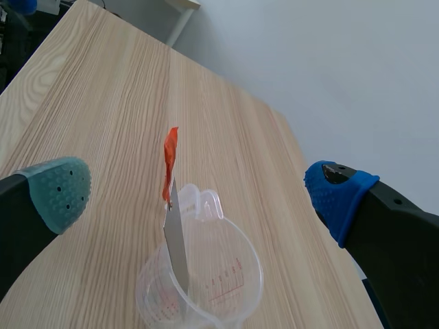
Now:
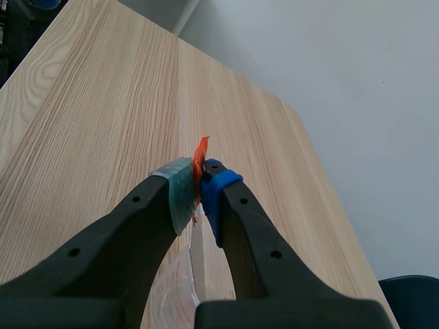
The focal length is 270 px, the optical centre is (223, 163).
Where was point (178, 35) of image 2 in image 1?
[170, 46]
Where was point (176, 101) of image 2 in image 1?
[166, 107]
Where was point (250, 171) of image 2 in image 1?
[236, 172]
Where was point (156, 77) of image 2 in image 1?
[147, 84]
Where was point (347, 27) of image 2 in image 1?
[333, 36]
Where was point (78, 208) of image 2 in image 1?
hidden
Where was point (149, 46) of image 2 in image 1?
[141, 56]
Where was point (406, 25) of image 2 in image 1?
[388, 34]
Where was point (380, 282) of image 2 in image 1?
[365, 279]
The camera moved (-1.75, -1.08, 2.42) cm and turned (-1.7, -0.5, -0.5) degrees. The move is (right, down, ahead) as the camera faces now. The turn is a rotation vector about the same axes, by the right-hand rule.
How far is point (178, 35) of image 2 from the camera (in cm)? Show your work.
Same point in image 1: (170, 46)
Lens distortion: small
Corrected for the turn = (170, 46) rotated by (1.7, 0.5, 0.5) degrees = (173, 36)
Parallax in x = 173 - 178 = -5 px, too small to triangulate
Depth ≈ 115.6 cm
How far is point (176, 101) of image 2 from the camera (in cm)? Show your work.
Same point in image 1: (166, 107)
Lens distortion: small
Corrected for the turn = (166, 107) rotated by (1.7, 0.5, 0.5) degrees = (169, 98)
Parallax in x = 169 - 176 = -7 px, too small to triangulate
Depth ≈ 44.8 cm
